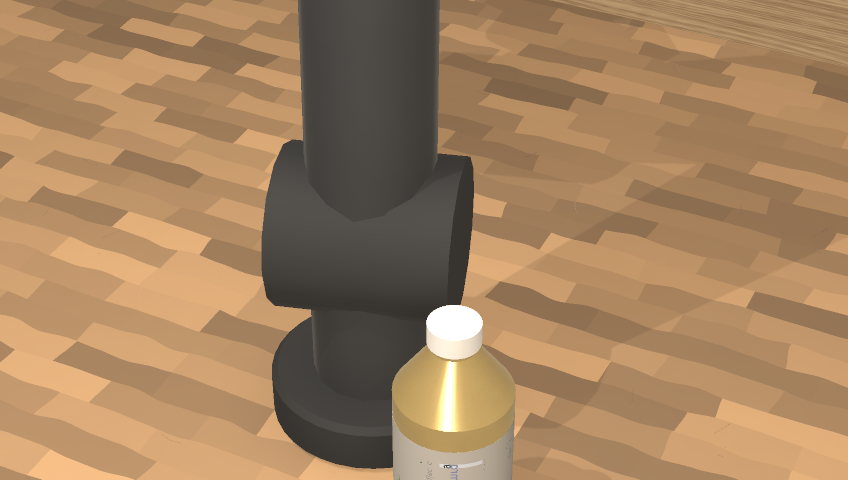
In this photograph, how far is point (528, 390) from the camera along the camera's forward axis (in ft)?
3.346

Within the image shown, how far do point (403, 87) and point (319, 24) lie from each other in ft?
0.187

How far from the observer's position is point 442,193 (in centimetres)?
88.3

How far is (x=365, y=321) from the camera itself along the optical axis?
923 millimetres

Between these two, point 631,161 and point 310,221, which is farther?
point 631,161

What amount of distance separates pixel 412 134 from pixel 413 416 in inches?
6.09

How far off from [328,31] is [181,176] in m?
0.426

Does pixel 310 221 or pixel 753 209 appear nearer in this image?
pixel 310 221

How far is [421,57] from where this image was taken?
842mm

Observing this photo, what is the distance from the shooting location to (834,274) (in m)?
1.119

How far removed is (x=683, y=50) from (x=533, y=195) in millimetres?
268

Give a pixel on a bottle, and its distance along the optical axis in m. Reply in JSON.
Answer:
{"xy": [453, 405], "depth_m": 0.832}

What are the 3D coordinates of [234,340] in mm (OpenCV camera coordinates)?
(-129, 68, 1062)

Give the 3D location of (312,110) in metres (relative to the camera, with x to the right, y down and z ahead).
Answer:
(-0.062, -0.072, 0.863)

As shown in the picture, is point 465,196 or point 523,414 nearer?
point 465,196

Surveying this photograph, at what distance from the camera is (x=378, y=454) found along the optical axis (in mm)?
950

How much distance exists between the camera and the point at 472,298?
1.098 metres

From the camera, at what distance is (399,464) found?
87.1cm
